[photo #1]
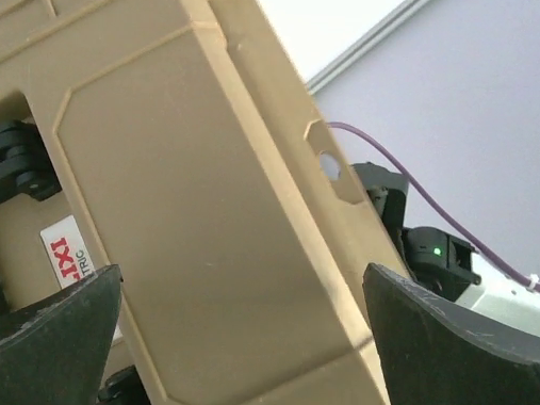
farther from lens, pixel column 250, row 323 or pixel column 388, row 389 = Pixel column 250, row 323
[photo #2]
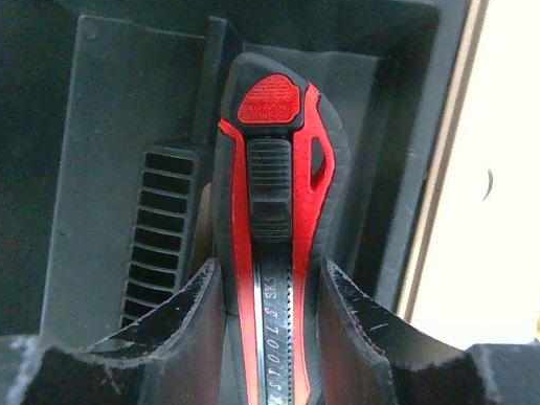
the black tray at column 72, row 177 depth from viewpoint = 9 in
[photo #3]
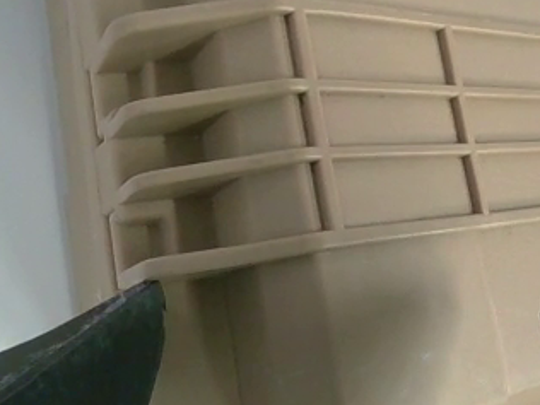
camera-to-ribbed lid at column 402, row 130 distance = 7 in
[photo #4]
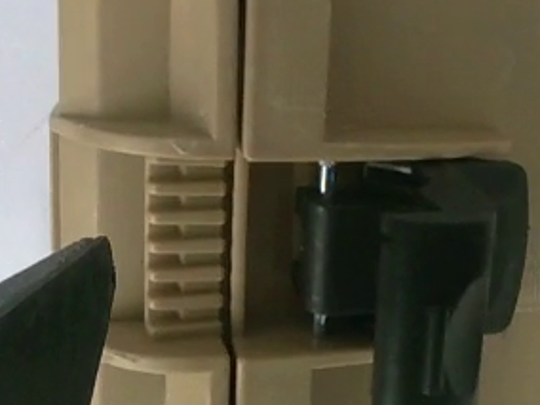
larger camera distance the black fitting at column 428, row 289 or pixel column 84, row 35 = Pixel column 84, row 35
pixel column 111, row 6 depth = 7 in
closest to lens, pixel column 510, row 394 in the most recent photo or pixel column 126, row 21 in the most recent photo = Pixel column 126, row 21 in the most recent photo
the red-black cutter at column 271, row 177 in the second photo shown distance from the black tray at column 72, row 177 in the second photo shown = 6 in
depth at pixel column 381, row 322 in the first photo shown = 5 in
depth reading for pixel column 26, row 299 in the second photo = 9 in
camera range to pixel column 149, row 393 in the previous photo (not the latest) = 6 in
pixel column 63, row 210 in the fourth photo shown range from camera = 8 in
